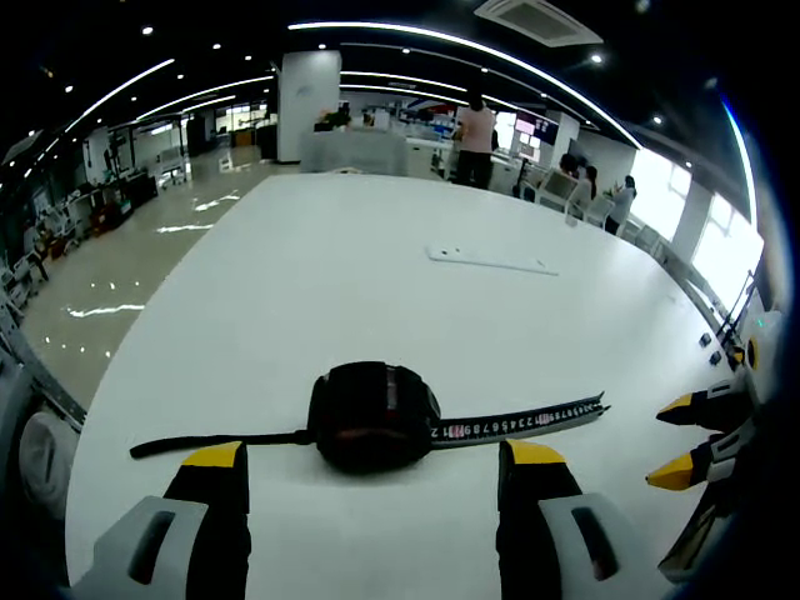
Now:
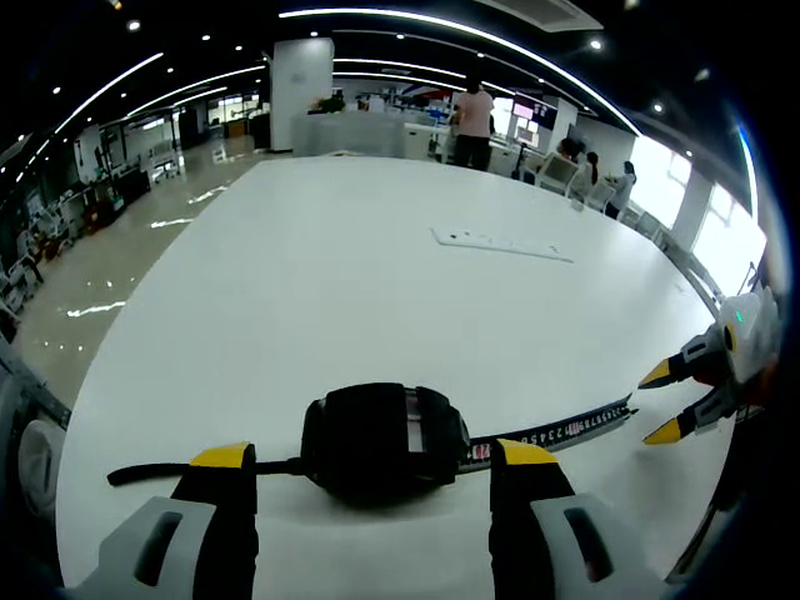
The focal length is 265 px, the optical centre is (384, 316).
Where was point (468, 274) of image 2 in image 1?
[457, 287]
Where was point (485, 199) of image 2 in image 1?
[480, 217]
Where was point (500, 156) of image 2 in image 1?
[502, 172]
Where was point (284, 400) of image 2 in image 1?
[294, 387]
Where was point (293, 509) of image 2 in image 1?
[299, 478]
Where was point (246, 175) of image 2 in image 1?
[256, 189]
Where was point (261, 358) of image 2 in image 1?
[275, 352]
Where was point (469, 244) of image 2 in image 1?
[460, 260]
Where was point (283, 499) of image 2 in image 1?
[290, 469]
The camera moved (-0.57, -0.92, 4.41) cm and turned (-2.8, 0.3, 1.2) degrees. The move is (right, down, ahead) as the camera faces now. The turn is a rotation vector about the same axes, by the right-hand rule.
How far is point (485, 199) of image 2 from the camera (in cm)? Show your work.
Match in image 1: (480, 217)
Lens distortion: too large to triangulate
Estimated depth ≈ 58.0 cm
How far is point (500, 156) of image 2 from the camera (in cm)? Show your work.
Match in image 1: (502, 172)
Lens distortion: too large to triangulate
Estimated depth ≈ 265.0 cm
